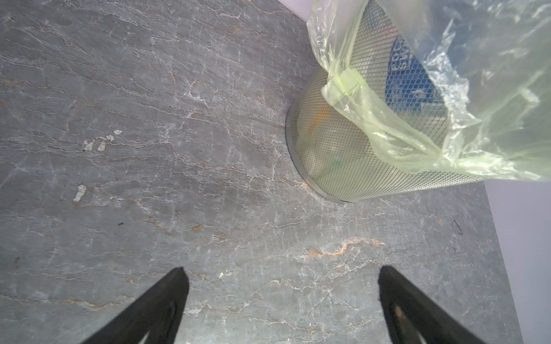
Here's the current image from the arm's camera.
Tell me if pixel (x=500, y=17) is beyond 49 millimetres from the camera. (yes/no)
Yes
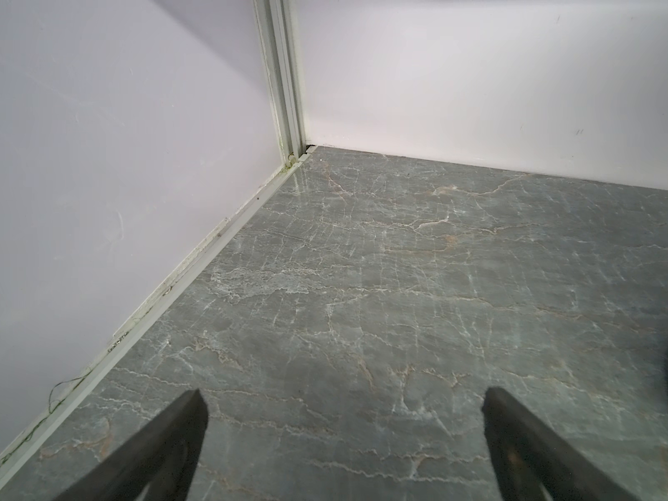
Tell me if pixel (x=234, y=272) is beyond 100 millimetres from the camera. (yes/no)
Yes
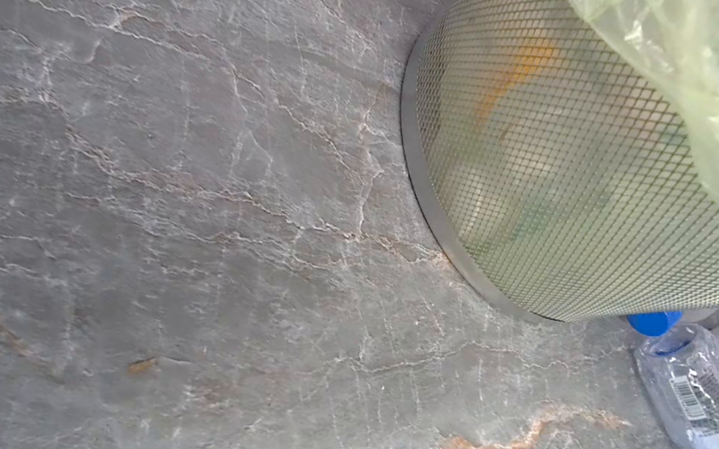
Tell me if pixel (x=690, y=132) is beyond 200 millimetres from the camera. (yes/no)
No
